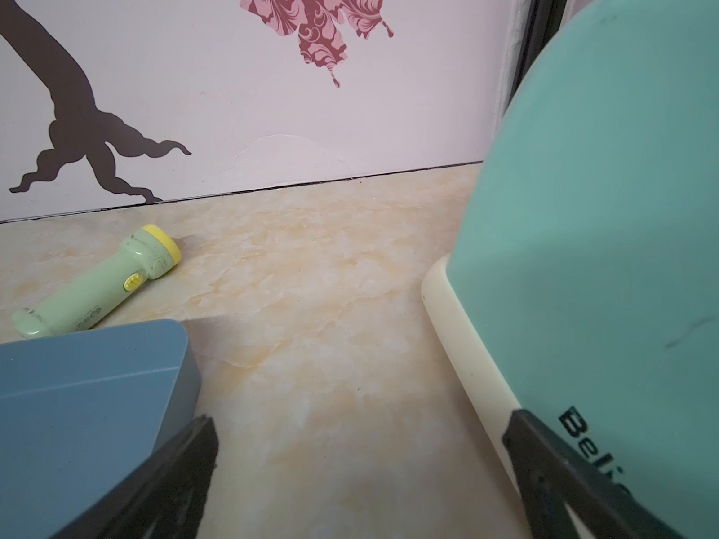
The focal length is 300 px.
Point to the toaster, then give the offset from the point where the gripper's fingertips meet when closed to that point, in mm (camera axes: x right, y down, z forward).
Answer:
(642, 232), offset (83, -59, -7)

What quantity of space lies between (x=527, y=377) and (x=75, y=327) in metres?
0.330

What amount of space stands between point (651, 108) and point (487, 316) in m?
0.104

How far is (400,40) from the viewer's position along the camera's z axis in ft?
1.307

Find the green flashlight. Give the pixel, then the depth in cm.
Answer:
(95, 288), 27.0 cm

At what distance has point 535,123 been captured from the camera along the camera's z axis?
0.124 metres

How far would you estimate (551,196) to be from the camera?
118 millimetres

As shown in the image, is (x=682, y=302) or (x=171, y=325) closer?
(x=682, y=302)

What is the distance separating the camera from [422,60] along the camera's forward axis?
1.356 ft

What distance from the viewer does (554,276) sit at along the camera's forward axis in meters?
0.120

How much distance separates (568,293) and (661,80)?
6.7cm

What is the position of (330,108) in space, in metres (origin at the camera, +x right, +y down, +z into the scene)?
(-0.041, -0.216, 0.427)

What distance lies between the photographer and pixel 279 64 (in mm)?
393

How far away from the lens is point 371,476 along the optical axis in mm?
172

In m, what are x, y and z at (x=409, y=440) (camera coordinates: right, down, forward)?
(0.030, 0.096, 0.184)

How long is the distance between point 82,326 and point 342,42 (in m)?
0.407

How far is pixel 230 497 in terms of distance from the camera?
6.69 inches

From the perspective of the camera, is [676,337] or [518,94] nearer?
[676,337]
